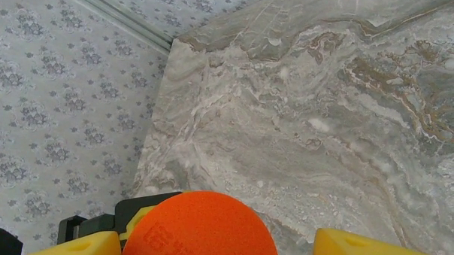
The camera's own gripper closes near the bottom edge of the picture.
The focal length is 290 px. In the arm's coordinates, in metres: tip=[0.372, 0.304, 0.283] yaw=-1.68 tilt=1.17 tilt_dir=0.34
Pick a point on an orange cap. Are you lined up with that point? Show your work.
Orange cap: pixel (198, 253)
Going straight down, the gripper lands at: (217, 244)
Error right in the image ≈ -0.003 m
Error up in the image ≈ -0.003 m
Image right, in the arm's axes = (cos(yaw), sin(yaw)) = (cos(-1.68), sin(-1.68)) = (-0.109, -0.994)
Image up, in the arm's axes = (-sin(yaw), cos(yaw)) = (0.994, -0.109)
Move = error right × image right + error up × image up = -0.003 × (-0.109, -0.994) + (-0.003) × (0.994, -0.109) = (-0.003, 0.003) m
Target = tip + move = (0.372, 0.304) + (-0.003, 0.003) = (0.369, 0.307) m
Distance to move = √((-0.003)² + 0.003²) = 0.004 m
Lined up (within 0.02 m)? 0.004 < 0.02, so yes
